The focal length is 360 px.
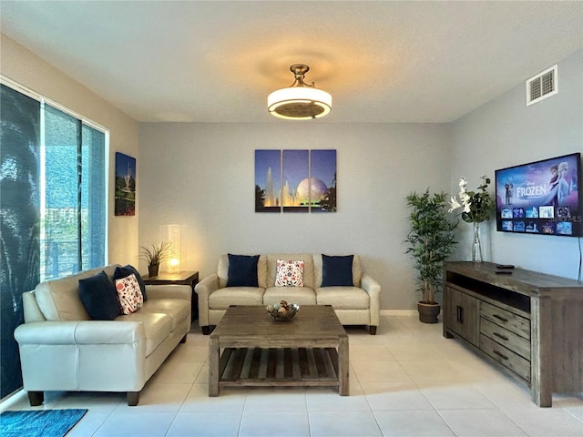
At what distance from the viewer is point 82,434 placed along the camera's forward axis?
2289mm

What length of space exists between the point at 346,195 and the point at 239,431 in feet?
11.6

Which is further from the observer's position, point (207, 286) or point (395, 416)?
point (207, 286)

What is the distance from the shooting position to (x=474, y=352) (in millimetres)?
3695

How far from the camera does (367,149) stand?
5.18 m

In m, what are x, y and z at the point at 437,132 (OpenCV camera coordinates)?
(2.13, -1.25, 5.21)

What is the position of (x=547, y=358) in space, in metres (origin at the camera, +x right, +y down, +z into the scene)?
(1.88, 1.03, 2.62)

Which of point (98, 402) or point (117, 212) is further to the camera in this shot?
point (117, 212)

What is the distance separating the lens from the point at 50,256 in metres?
3.19

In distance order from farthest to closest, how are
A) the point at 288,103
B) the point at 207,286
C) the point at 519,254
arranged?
the point at 207,286
the point at 519,254
the point at 288,103

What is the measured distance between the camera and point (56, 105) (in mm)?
3293

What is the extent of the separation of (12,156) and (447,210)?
199 inches

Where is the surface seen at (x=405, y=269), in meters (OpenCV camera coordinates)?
(1.65, 0.73, 5.16)

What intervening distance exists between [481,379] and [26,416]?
3539 millimetres

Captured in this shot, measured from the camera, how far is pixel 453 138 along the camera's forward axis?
5.15 m

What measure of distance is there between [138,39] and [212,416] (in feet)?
9.31

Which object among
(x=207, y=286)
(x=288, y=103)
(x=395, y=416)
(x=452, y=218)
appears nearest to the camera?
(x=395, y=416)

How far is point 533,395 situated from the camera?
2.70m

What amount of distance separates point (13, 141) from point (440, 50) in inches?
136

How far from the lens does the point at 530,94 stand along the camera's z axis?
3.50 m

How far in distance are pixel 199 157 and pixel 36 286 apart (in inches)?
111

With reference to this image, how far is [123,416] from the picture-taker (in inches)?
98.6

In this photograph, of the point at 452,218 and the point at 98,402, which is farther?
the point at 452,218
